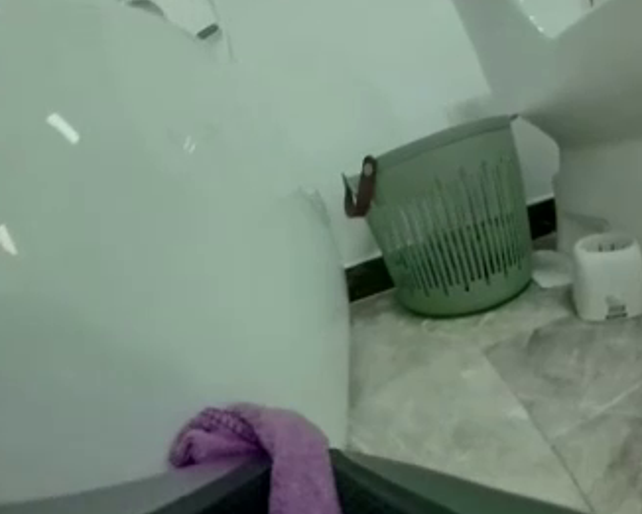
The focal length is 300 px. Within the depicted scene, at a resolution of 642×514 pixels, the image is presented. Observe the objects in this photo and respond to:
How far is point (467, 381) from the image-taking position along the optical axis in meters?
0.338

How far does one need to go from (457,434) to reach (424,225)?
32.4 centimetres

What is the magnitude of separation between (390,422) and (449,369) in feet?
0.393

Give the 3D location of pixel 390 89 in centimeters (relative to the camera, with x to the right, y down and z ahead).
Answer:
(17.6, -42.2, 71.6)

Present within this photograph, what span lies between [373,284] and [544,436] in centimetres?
57.0

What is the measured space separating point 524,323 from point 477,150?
271 millimetres

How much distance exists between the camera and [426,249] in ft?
1.639

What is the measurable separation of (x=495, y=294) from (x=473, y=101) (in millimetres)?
508

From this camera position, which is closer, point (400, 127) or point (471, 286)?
point (471, 286)

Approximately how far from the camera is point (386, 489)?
6.7cm

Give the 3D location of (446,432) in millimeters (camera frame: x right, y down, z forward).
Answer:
(136, 181, 271)

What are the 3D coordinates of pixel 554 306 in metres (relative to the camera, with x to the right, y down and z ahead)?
(0.380, 0.067, 0.417)

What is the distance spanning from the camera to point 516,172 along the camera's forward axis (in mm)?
468

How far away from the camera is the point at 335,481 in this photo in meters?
0.082

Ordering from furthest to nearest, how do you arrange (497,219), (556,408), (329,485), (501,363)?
(497,219)
(501,363)
(556,408)
(329,485)

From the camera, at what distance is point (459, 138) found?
423 mm

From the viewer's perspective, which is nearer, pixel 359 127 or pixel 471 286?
pixel 471 286

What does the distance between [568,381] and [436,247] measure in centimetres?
28.2

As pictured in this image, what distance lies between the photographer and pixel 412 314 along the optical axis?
1.913ft

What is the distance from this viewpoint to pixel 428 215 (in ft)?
1.564

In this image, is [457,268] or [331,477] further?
[457,268]

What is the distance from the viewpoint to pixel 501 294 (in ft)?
1.564

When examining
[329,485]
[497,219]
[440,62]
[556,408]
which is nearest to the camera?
[329,485]
